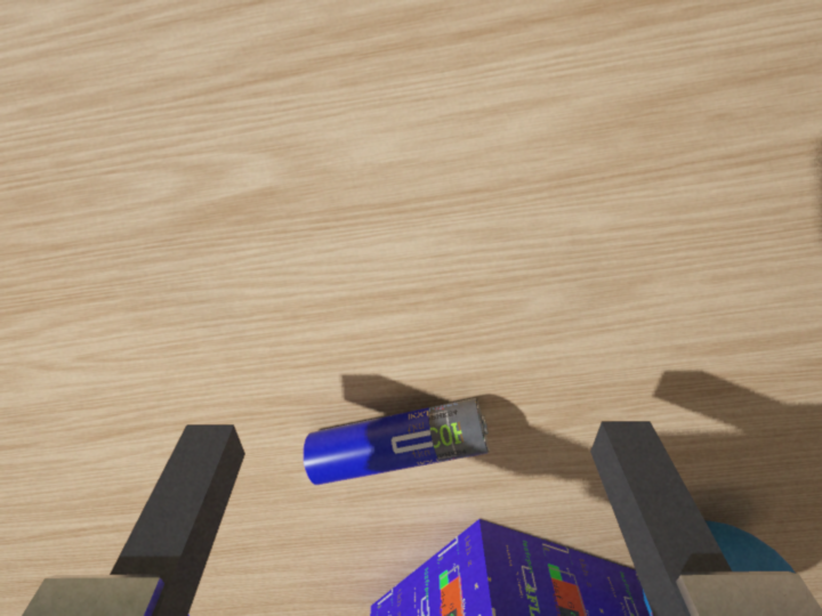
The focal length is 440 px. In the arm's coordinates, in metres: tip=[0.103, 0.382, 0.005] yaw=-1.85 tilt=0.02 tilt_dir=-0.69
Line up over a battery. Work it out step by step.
Battery: pixel (396, 443)
Going straight down, the gripper lands at: (415, 349)
Gap right in the image: about -0.007 m
Gap up in the image: about -0.030 m
Image right, in the arm's axes = (cos(yaw), sin(yaw)) = (cos(-1.85), sin(-1.85)) = (-0.276, -0.961)
Image up, in the arm's axes = (-sin(yaw), cos(yaw)) = (0.961, -0.276)
Move = gap right * image right + gap up * image up = -0.007 * (-0.276, -0.961) + (-0.030) * (0.961, -0.276) = (-0.027, 0.015) m
Target = tip + move = (0.103, 0.382) + (-0.027, 0.015) = (0.076, 0.397) m
Length of the move = sqrt((-0.027)^2 + 0.015^2) = 0.031 m
Lined up to begin with (within 0.02 m)? 0.031 >= 0.02, so no
